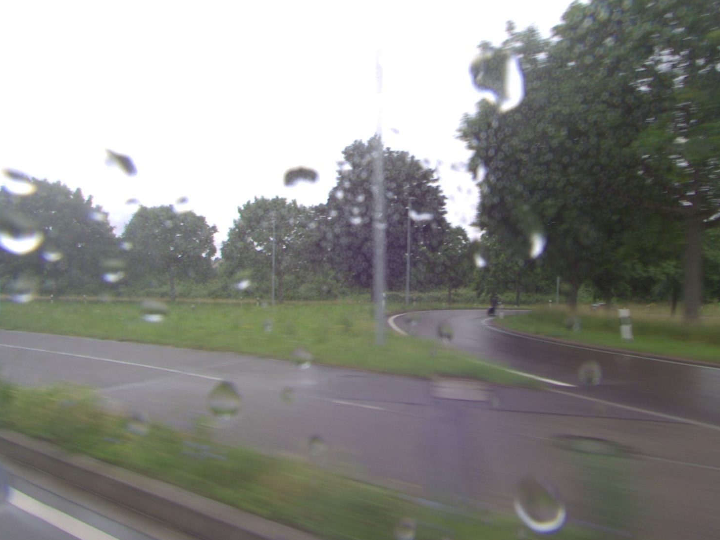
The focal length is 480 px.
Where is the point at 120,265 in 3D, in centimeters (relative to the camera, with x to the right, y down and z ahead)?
(-2478, -40, 5221)

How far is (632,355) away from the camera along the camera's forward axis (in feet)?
42.6

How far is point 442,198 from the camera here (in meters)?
43.6

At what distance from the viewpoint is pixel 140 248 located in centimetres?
5090

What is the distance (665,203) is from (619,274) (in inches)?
801

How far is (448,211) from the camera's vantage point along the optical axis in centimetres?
4478

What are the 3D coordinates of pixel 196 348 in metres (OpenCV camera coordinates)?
(-3.19, 1.49, 9.67)

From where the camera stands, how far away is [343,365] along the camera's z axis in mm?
8019

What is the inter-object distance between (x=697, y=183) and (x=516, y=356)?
10.4 metres

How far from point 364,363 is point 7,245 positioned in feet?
169

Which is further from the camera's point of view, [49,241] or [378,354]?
[49,241]

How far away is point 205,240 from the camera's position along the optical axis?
2317 inches

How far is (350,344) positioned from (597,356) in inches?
275

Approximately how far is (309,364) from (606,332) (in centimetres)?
1484

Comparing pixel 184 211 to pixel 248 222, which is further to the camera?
pixel 248 222

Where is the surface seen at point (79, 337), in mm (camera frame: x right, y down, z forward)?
(-6518, 1520, 11714)

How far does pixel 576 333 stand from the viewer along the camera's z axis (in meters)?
18.2

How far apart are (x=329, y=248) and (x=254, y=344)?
30.4m

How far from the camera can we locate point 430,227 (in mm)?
41766

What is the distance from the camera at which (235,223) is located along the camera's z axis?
2256 inches

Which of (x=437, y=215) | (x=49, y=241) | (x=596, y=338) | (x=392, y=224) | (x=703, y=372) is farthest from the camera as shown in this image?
(x=49, y=241)

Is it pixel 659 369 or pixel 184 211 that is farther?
pixel 184 211

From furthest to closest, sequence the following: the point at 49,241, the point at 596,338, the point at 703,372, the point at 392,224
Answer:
the point at 49,241, the point at 392,224, the point at 596,338, the point at 703,372
